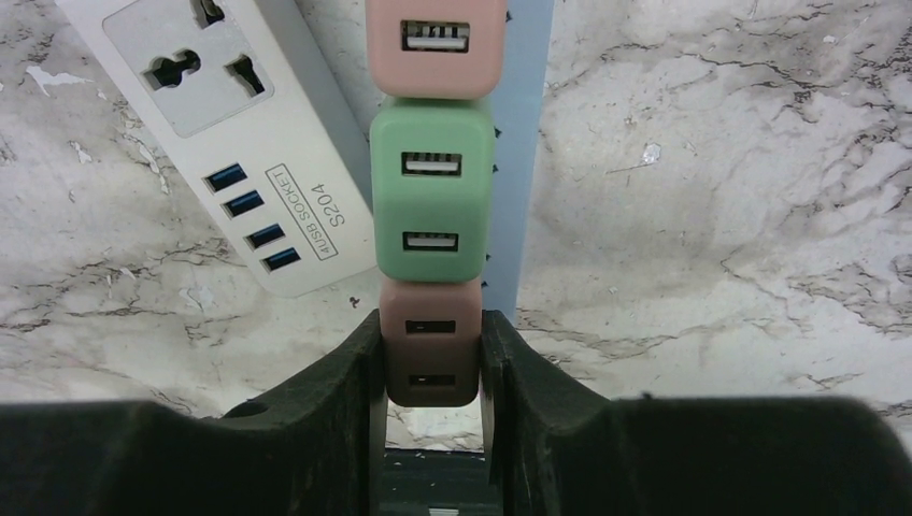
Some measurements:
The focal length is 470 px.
**Question:** If the blue power strip at pixel (x=512, y=161) and the pink plug at pixel (x=436, y=43) swapped places, would the blue power strip at pixel (x=512, y=161) look bigger to the camera afterward?
**Answer:** yes

**Question:** Printing this photo line by line beginning at the top, would the pink plug at pixel (x=436, y=43) start printing later than the green plug at pixel (x=432, y=204)?
**Answer:** no

